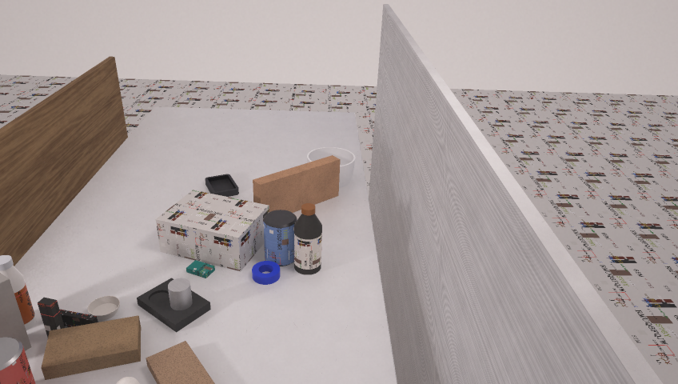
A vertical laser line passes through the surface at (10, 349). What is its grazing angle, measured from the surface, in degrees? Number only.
90
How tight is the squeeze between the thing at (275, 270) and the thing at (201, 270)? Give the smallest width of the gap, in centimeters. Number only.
8.6
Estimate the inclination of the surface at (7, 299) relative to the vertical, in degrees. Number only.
0
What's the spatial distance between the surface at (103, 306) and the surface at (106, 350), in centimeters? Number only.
16.0
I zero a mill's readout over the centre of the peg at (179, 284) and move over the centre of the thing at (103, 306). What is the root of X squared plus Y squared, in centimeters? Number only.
14.8
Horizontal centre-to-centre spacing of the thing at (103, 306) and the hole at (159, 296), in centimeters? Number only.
10.3
